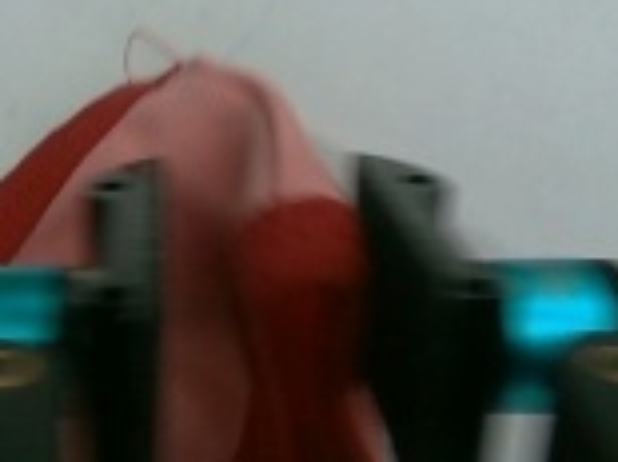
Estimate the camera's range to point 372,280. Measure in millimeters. About 99 mm.
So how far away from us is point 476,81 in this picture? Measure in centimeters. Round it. About 14 cm.
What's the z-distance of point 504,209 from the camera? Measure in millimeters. About 128 mm.
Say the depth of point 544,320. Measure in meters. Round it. About 0.08 m.
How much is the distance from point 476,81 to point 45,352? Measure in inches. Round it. About 3 in.
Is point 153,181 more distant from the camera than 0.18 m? No.
